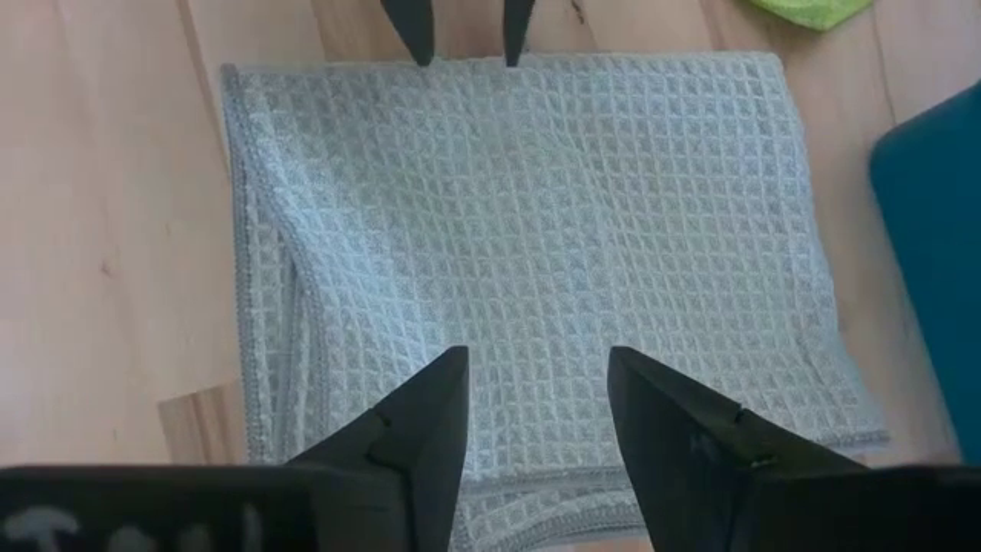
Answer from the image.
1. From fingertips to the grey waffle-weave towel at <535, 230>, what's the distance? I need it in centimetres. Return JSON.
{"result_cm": 9.1}
